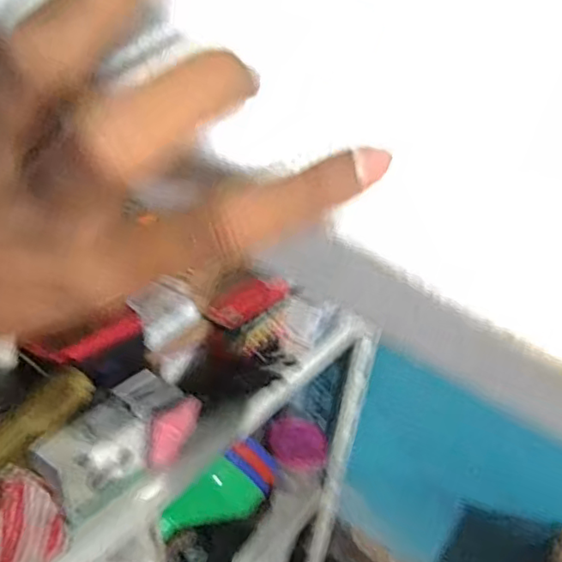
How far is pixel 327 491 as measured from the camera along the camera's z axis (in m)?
1.32

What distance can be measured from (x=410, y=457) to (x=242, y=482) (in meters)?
0.49

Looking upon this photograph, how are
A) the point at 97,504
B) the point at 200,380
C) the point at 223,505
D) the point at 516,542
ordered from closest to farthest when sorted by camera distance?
the point at 97,504, the point at 200,380, the point at 223,505, the point at 516,542

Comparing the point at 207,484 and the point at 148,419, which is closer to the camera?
the point at 148,419

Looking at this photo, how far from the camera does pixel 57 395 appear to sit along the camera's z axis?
616 mm

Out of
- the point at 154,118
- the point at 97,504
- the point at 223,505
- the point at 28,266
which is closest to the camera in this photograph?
the point at 154,118

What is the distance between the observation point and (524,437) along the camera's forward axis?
1.24 metres

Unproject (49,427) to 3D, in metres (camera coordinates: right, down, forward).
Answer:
(-0.247, 0.158, 0.607)

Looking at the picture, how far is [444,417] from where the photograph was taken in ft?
4.46

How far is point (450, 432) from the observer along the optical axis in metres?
1.35

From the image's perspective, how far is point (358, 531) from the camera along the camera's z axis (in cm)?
145.8

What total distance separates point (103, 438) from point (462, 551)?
1.00 m

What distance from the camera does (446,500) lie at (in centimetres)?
134.7

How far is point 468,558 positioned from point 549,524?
0.22 metres

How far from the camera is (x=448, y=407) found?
1.35 m

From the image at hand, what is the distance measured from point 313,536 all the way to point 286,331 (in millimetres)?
697

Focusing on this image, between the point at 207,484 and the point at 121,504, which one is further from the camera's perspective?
the point at 207,484

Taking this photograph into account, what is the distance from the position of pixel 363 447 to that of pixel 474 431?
0.27 meters

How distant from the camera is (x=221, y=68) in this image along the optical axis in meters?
0.13

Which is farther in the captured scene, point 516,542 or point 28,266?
point 516,542

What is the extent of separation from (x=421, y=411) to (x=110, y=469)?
0.90 metres

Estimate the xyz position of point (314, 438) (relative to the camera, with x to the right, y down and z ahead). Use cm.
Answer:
(7.2, 35.5, 130.5)

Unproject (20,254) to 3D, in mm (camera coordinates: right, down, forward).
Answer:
(-73, -7, 162)
